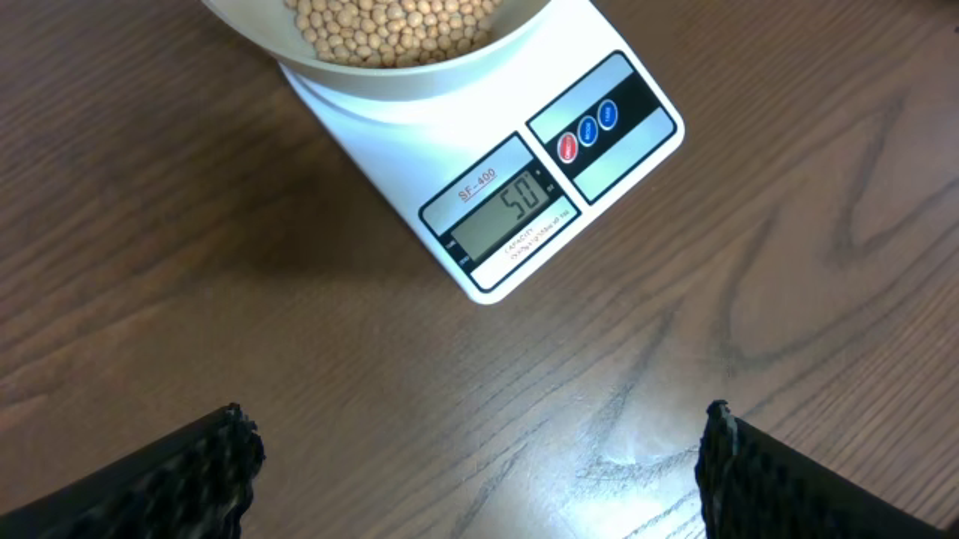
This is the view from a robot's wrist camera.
the scale camera range (cm): 25.2
width (the display near column 511, row 207) (cm): 1.9
the display near column 511, row 207 length estimate (cm): 5.1
